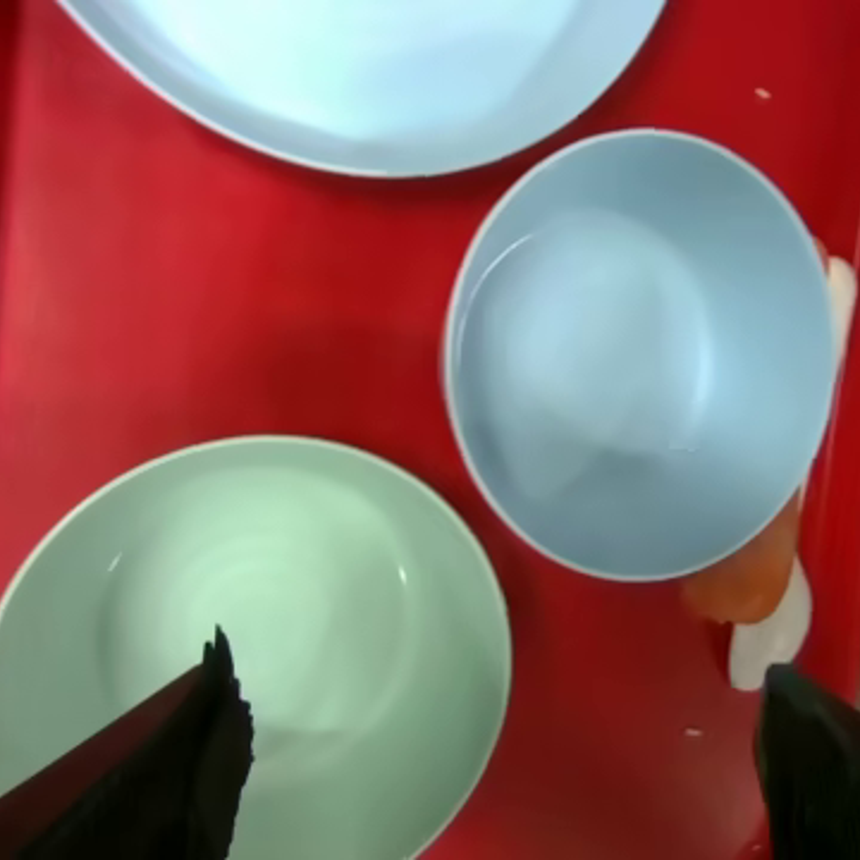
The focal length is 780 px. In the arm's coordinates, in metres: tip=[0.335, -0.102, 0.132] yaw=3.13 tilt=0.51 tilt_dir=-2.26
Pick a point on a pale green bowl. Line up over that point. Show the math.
Pale green bowl: pixel (271, 536)
Spot straight below the gripper: (339, 518)
Gap right in the picture ≈ -0.019 m
Gap up in the picture ≈ -0.004 m
Picture right, in the arm's axes = (cos(yaw), sin(yaw)) = (cos(3.13), sin(3.13)) = (-1.000, 0.012)
Picture up, in the arm's axes = (-sin(yaw), cos(yaw)) = (-0.012, -1.000)
Move = gap right · picture right + gap up · picture up = -0.019 · (-1.000, 0.012) + (-0.004) · (-0.012, -1.000) = (0.019, 0.004) m
Target = tip + move = (0.335, -0.102) + (0.019, 0.004) = (0.354, -0.098) m
Distance to move = √(0.019² + 0.004²) = 0.019 m
Lined up before moving (within 0.02 m)? 0.019 < 0.02, so yes
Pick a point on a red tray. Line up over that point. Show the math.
Red tray: pixel (170, 285)
Spot straight below the gripper: (339, 518)
Gap right in the picture ≈ -0.044 m
Gap up in the picture ≈ 0.065 m
Picture right, in the arm's axes = (cos(yaw), sin(yaw)) = (cos(3.13), sin(3.13)) = (-1.000, 0.012)
Picture up, in the arm's axes = (-sin(yaw), cos(yaw)) = (-0.012, -1.000)
Move = gap right · picture right + gap up · picture up = -0.044 · (-1.000, 0.012) + 0.065 · (-0.012, -1.000) = (0.043, -0.066) m
Target = tip + move = (0.335, -0.102) + (0.043, -0.066) = (0.378, -0.168) m
Distance to move = √(0.043² + (-0.066)²) = 0.079 m
Lined up before moving (within 0.02 m)? 0.079 ≥ 0.02, so no
